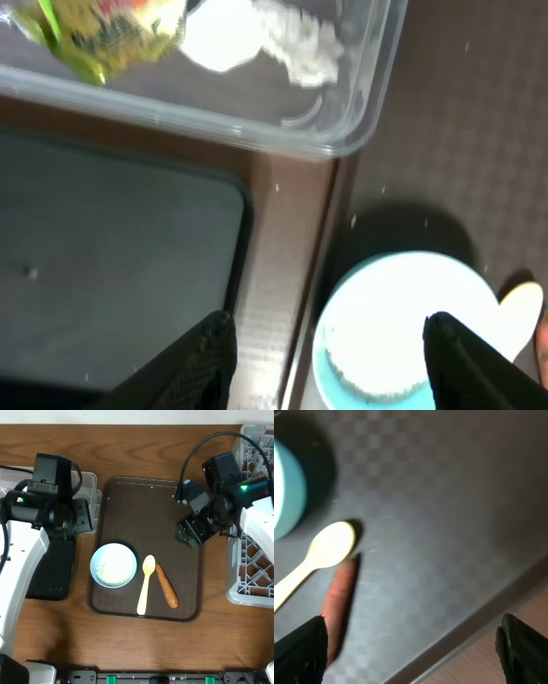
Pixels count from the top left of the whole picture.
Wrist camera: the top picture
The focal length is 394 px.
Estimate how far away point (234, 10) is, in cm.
22.5
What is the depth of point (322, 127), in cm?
26.5
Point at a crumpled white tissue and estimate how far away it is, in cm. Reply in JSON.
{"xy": [256, 35], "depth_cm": 23.0}
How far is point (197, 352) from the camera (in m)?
0.071
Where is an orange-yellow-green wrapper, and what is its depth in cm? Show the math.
Pixel: (102, 18)
Opposite edges: (19, 30), (183, 30)
Size in the image = 183 - 19 = 164 px
True size ≈ 7.8 cm
Distance from the camera = focal length · true size / size in the image = 394 · 7.8 / 164 = 18.7 cm
